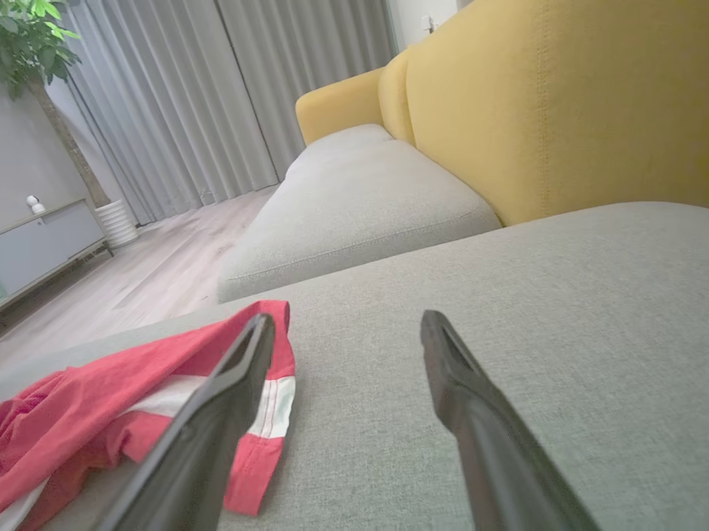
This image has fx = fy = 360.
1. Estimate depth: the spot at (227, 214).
3.16 meters
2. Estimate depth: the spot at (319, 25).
3.38 meters
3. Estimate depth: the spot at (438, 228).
0.65 meters
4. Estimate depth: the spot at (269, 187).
3.81 meters
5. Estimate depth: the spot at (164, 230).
3.30 meters
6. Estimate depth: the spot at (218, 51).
3.42 meters
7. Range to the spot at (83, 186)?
3.29 meters
